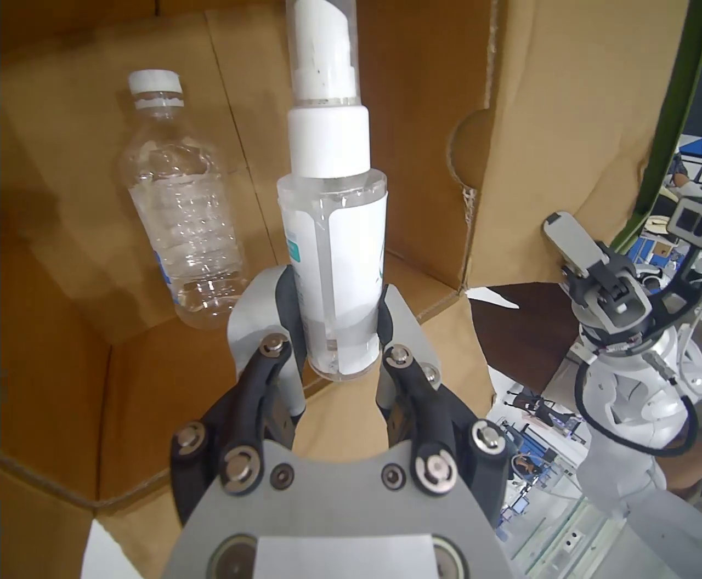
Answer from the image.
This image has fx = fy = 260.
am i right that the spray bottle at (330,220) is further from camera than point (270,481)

Yes.

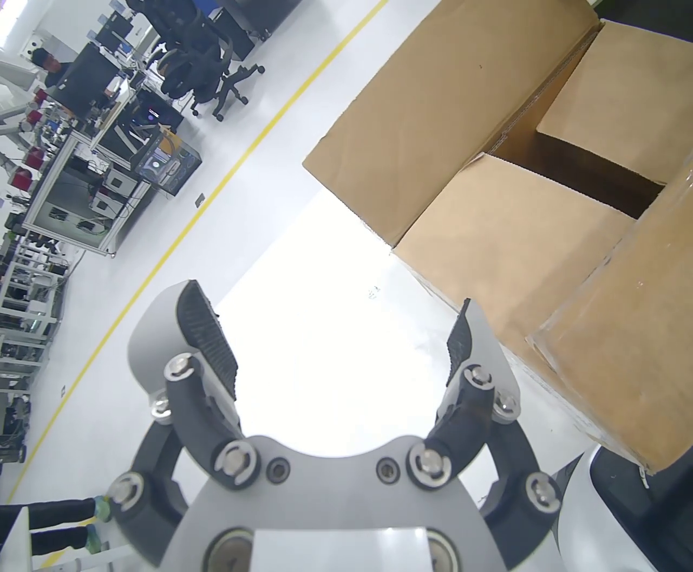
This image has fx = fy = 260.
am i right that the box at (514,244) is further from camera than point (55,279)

No.

